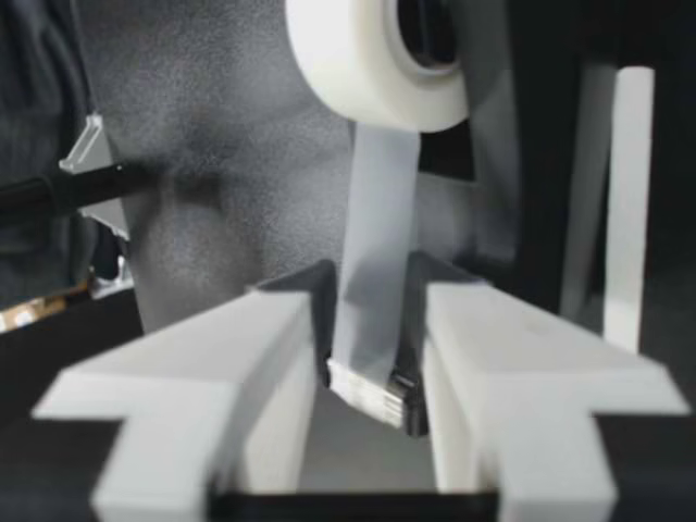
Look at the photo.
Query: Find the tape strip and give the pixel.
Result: (375, 250)
